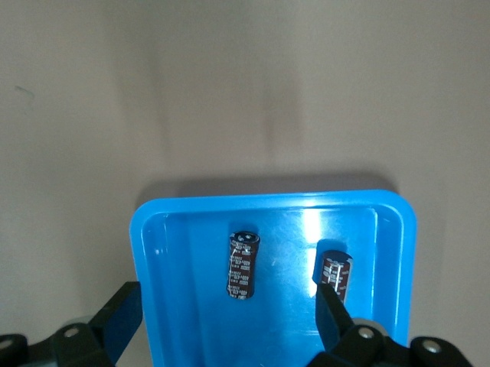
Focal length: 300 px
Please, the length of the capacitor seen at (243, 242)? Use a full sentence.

Judging from the image, the capacitor seen at (243, 242) is about 66 mm long.

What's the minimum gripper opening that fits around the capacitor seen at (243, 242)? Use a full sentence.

The span of the capacitor seen at (243, 242) from edge to edge is 24 mm.

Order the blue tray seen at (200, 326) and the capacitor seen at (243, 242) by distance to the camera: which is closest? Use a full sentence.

When the blue tray seen at (200, 326) and the capacitor seen at (243, 242) are compared by distance to the camera, the closer is the capacitor.

